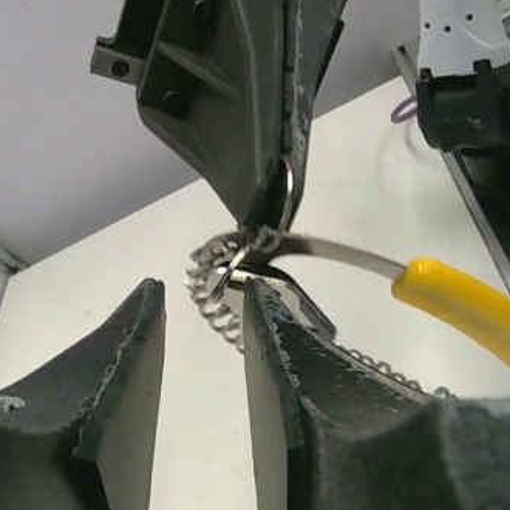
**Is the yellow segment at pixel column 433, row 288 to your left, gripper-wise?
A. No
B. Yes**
A.

